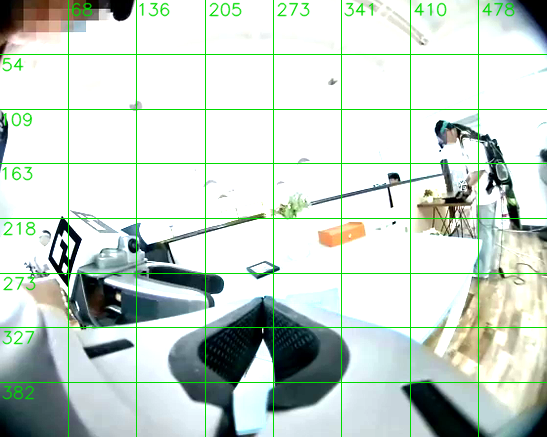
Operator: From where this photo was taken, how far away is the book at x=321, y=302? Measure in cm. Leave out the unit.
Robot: 32
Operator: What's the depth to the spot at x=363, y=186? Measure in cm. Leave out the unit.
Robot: 396
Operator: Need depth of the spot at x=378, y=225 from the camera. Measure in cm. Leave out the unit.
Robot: 110
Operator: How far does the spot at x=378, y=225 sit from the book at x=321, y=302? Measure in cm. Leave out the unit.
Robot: 109
